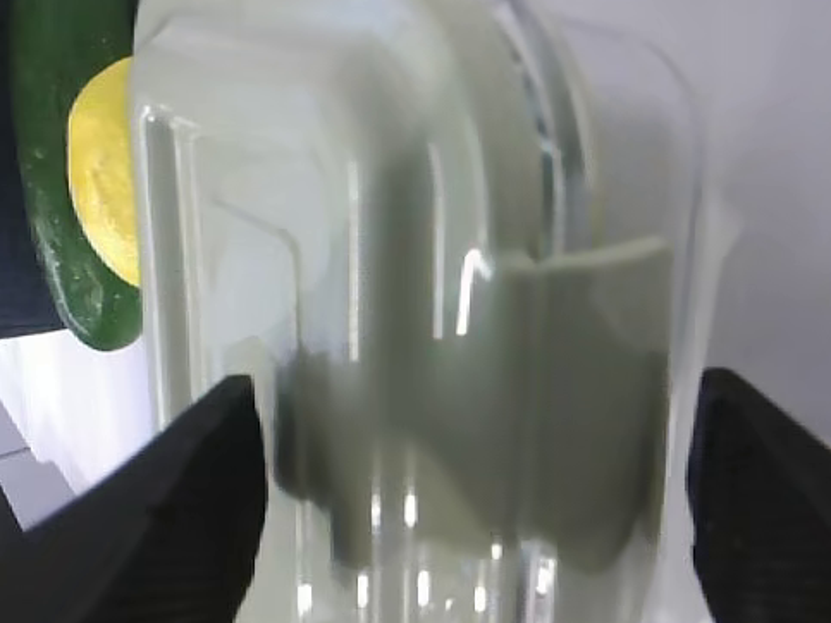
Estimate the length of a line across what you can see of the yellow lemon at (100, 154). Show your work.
Physical span ≈ 5.2 cm
Endpoints: (97, 74), (105, 263)
Span in the image = √((105 - 97)² + (263 - 74)²) = 189 px
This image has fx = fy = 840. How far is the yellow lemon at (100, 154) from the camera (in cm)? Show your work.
Distance from the camera = focal length · physical span / span in the image = 840 · 5.2 / 189 = 23.1 cm
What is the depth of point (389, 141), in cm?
8.8
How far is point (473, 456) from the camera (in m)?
0.092
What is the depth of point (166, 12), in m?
0.134
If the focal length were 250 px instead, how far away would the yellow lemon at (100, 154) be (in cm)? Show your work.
Distance from the camera = focal length · physical span / span in the image = 250 · 5.2 / 189 = 6.9 cm
